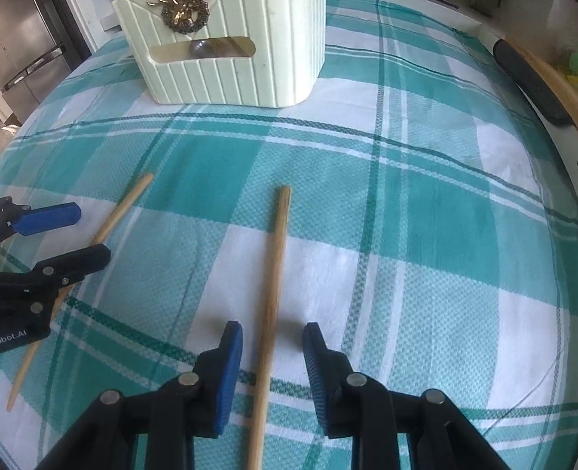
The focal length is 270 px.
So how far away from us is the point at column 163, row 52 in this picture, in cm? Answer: About 16.2cm.
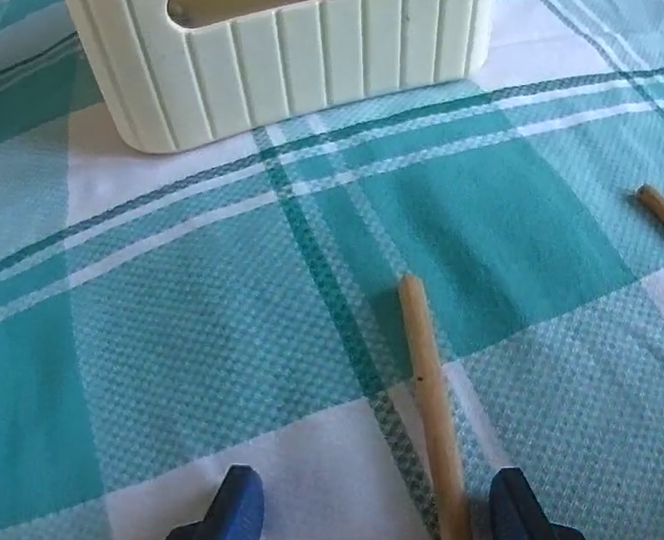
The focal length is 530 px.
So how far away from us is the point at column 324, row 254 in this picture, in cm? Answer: About 15.9cm.
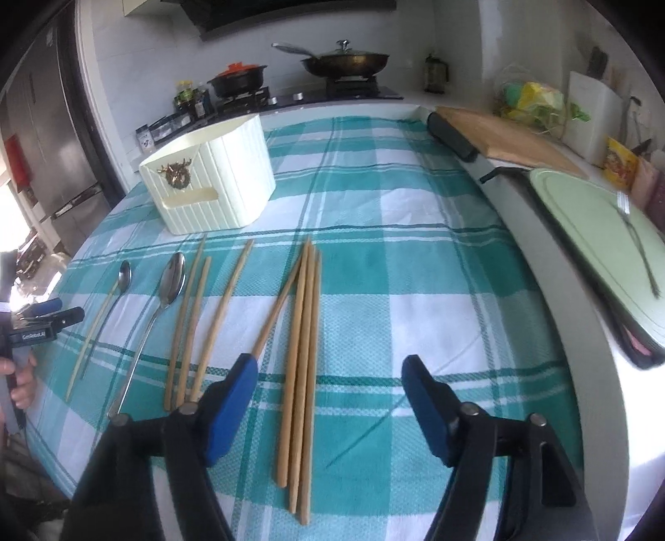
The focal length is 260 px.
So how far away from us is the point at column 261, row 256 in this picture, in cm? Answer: About 27.2cm.
